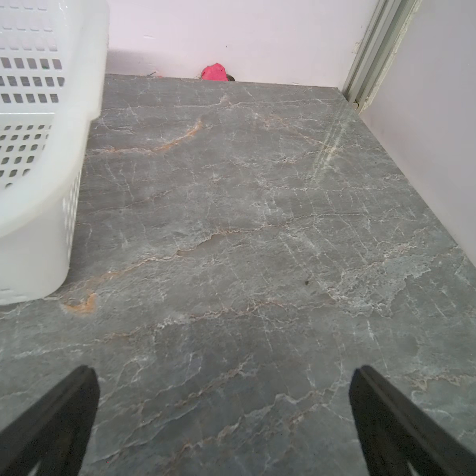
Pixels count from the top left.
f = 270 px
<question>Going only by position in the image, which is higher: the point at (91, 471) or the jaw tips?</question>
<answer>The jaw tips</answer>
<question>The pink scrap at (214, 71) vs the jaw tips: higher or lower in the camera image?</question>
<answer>Higher</answer>
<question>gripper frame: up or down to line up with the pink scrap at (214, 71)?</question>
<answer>Up</answer>
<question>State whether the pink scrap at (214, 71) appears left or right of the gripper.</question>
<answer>Left</answer>
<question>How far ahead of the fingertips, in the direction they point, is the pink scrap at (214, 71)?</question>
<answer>0.374 m</answer>
